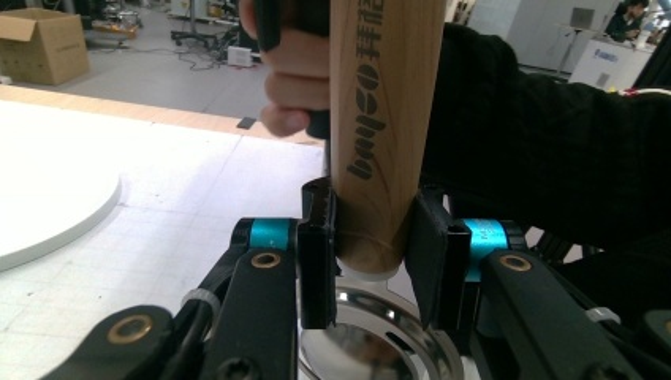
So how far away from us is the surface at <578, 208> in this picture? Tell me briefly. -> Close to 27.7 cm.
I'm trying to figure out if the surface at <307, 167> or the surface at <557, 187> is closer to the camera. Which? Answer in a sentence. -> The surface at <557, 187> is in front.
What's the camera depth reading for the surface at <79, 152>? Tell me briefly. -> Around 37.7 cm.
what's the real distance the surface at <625, 243> to the surface at <79, 152>
Answer in a sentence. -> That's roughly 54.0 cm.
What distance is there between the surface at <578, 208> and the surface at <567, 225>? Tell me briefly. -> Somewhere around 1.9 cm.
Find the distance between the surface at <453, 148> and the camera. Tell me briefly. -> 26.0 cm, roughly.
Camera distance of the surface at <567, 225>? Tell me briefly. -> Looks like 28.8 cm.
